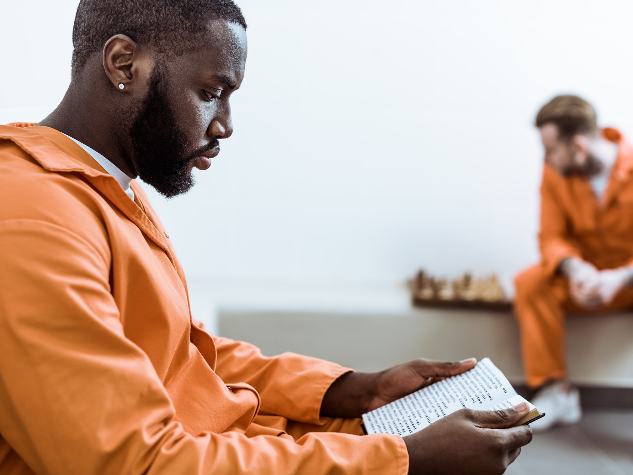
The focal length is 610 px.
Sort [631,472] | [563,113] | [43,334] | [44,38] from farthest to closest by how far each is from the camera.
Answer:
1. [563,113]
2. [631,472]
3. [44,38]
4. [43,334]

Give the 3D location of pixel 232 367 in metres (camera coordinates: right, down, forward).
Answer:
(-0.16, 0.25, 1.19)

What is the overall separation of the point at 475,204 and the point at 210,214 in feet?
4.37

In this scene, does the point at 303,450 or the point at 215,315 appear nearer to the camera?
the point at 303,450

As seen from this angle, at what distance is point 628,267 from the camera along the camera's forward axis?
245 centimetres

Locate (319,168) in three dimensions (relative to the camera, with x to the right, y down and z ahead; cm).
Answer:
(2, -34, 302)

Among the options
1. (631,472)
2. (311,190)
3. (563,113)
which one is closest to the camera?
(631,472)

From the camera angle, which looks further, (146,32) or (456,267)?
(456,267)

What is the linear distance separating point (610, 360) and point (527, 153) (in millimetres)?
1059

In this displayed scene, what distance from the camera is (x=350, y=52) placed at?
2.91m

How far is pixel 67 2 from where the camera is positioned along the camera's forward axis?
1.42 metres

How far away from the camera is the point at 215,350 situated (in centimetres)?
105

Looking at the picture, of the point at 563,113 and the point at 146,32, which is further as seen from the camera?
the point at 563,113

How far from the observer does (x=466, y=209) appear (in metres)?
3.08

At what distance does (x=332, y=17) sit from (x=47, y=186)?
2369 millimetres

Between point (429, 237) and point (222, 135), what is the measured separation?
7.33 ft

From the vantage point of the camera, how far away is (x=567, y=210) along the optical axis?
273cm

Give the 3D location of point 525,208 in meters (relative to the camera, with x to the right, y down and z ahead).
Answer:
(1.06, -0.15, 3.08)

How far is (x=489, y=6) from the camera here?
2.90 m

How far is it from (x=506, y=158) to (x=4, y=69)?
7.81 feet

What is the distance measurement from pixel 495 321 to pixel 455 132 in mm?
951

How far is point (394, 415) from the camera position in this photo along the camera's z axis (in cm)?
105

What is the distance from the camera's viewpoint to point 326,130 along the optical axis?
299cm
